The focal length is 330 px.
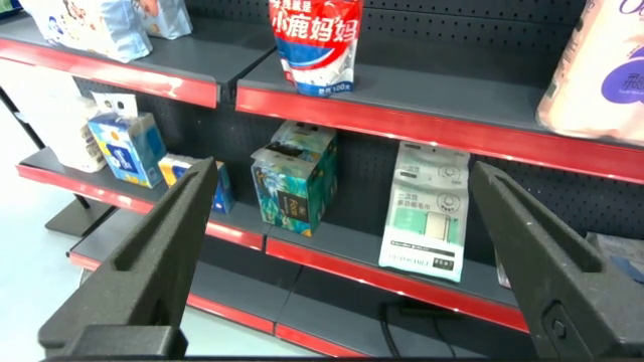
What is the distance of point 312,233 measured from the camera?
2.501ft

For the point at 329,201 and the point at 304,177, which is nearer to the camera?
the point at 304,177

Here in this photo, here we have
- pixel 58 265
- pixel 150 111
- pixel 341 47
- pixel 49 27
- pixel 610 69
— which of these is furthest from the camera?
pixel 58 265

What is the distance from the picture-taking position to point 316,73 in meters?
0.475

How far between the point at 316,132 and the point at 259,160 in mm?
159

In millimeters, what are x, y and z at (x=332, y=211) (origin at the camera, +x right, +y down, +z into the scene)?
(24, 62, 821)

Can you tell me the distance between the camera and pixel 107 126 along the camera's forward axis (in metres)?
0.775

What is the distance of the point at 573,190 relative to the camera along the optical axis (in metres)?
0.736

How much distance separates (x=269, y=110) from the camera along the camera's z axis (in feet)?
1.689

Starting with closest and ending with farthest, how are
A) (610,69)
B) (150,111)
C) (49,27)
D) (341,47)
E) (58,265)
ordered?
(610,69)
(341,47)
(49,27)
(150,111)
(58,265)

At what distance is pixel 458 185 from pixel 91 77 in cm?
76.8

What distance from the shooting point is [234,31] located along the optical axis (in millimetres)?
689

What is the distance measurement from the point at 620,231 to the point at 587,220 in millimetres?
73

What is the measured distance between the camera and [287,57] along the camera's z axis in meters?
0.488

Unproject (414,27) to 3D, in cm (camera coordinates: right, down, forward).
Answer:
(17.9, -31.4, 64.6)

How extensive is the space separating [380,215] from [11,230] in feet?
4.937

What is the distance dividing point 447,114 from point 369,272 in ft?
1.259

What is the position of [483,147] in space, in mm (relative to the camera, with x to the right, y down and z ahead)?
(216, -53, 443)

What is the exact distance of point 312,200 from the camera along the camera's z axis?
707 millimetres

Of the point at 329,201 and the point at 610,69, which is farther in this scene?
the point at 329,201

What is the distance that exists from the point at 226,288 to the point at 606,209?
1009mm

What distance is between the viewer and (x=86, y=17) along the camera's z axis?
1.754 feet

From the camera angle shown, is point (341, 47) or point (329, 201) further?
point (329, 201)
